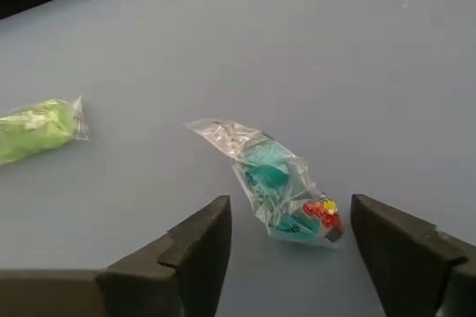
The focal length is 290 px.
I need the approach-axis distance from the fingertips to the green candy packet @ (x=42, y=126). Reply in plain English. Around 4.1 cm to go.
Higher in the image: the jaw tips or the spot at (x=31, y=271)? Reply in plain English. The jaw tips are higher in the image.
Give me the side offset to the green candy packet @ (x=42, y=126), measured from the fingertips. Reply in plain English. Looks like 12.0 cm left.
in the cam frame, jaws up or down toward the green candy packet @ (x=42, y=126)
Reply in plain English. I'd say up.
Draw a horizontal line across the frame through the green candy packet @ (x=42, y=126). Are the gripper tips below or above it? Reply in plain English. The gripper tips appear below the green candy packet @ (x=42, y=126) in the frame.
